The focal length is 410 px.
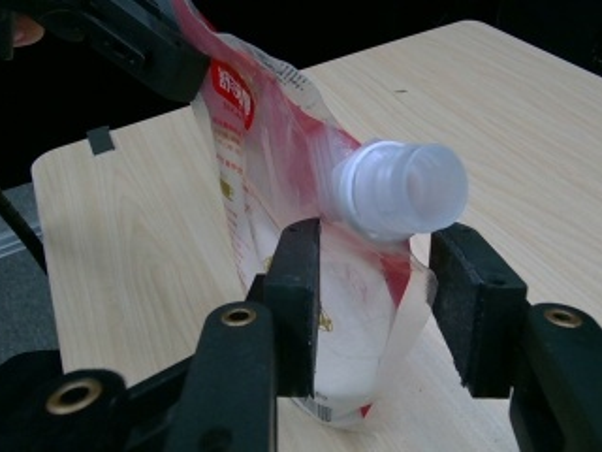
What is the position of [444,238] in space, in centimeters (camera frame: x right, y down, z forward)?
(3.2, 0.3, 8.9)

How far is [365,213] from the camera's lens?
99 mm

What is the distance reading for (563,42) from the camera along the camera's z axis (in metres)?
1.252

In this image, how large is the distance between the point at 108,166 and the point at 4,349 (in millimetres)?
817

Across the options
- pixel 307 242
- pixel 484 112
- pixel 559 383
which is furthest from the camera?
pixel 484 112

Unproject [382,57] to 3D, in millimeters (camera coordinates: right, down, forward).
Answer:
(104, -214, 511)

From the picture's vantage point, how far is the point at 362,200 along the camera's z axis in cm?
9.8

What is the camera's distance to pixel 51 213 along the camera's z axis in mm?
371

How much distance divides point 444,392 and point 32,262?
1189 millimetres

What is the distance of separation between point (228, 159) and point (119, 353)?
0.593 ft

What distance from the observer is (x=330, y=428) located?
9.08 inches

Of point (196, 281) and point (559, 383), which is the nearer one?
point (559, 383)

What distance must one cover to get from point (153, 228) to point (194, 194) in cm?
4.6

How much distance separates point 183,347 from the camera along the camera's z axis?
0.274 m

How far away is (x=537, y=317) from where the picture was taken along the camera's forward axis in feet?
0.217

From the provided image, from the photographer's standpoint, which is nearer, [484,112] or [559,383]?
[559,383]

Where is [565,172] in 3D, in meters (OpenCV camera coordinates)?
(0.239, -0.049, 0.347)

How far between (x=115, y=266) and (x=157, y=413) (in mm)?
285

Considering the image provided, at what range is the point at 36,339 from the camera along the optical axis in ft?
3.232

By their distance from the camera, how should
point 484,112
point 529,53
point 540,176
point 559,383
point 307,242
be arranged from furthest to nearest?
point 529,53, point 484,112, point 540,176, point 307,242, point 559,383

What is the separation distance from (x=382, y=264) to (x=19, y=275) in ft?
4.080

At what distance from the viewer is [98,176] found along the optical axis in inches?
15.71
